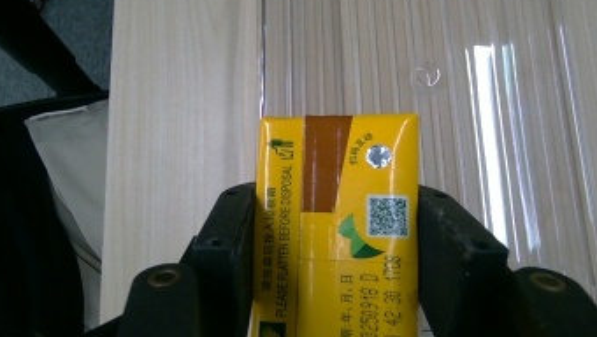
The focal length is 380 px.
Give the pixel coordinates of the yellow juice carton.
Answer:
(336,244)

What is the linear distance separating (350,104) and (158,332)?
0.594ft

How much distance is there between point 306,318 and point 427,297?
0.086ft

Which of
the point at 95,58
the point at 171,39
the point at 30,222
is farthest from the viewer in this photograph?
the point at 95,58

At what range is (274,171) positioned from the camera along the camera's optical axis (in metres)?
0.09

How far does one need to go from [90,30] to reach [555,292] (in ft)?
3.90

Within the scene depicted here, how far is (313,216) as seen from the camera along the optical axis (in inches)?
3.28

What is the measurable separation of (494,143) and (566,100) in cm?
4.5

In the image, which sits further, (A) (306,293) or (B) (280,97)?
(B) (280,97)

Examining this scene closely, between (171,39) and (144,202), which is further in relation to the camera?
(171,39)

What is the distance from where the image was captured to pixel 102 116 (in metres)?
0.34

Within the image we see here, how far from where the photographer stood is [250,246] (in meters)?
0.08

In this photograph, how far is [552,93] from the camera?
20.7 cm

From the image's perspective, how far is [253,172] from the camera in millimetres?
213

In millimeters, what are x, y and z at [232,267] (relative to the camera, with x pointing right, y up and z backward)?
(-12, -18, -69)

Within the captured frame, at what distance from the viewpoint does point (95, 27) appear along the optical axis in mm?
1016

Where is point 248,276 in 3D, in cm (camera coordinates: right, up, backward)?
(-1.1, -2.3, -8.0)

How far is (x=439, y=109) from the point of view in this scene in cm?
21.1
